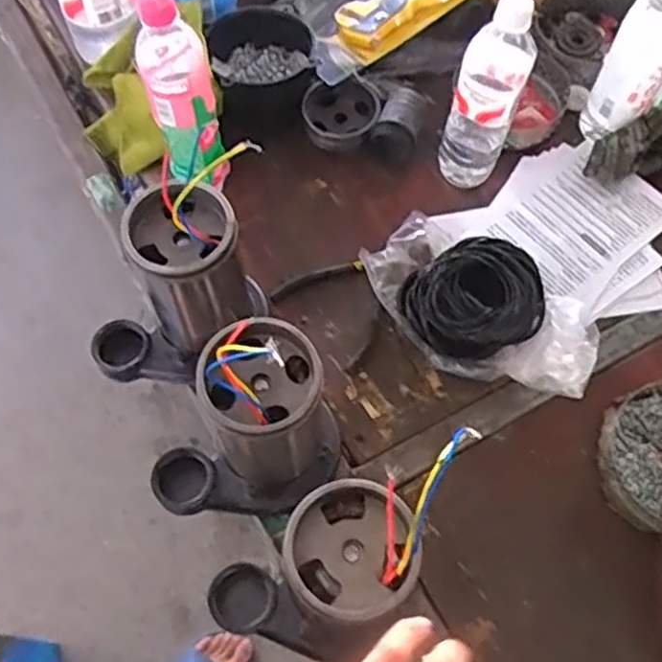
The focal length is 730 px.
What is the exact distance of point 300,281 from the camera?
77.2 centimetres

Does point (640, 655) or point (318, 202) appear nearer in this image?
point (640, 655)

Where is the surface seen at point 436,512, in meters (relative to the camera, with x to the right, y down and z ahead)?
(0.099, 0.171, 0.686)

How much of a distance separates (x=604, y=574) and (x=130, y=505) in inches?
42.92

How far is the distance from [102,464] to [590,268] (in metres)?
1.133

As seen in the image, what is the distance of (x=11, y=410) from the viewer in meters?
1.578

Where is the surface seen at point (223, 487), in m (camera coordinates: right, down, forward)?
(-0.095, 0.139, 0.644)

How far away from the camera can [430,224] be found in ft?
2.636

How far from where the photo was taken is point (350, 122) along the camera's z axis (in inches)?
34.29

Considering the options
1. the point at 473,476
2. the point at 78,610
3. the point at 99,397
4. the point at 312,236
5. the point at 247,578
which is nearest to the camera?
the point at 247,578

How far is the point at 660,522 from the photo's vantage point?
2.160 feet

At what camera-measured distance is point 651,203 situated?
2.672 ft

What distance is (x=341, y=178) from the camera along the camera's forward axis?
85.7cm

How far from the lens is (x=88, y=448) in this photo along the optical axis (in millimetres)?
1554

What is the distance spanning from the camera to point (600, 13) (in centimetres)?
93.8

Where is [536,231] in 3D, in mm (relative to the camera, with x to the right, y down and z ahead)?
(226, -110, 810)

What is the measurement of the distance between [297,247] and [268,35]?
26.3 cm

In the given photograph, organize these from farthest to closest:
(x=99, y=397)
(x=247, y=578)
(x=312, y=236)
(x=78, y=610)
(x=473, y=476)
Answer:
(x=99, y=397) > (x=78, y=610) > (x=312, y=236) > (x=473, y=476) > (x=247, y=578)

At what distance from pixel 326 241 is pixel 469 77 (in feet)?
0.739

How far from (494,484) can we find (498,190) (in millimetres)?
349

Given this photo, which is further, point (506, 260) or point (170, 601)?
point (170, 601)

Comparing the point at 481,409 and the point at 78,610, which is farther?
the point at 78,610

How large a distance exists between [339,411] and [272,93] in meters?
0.378
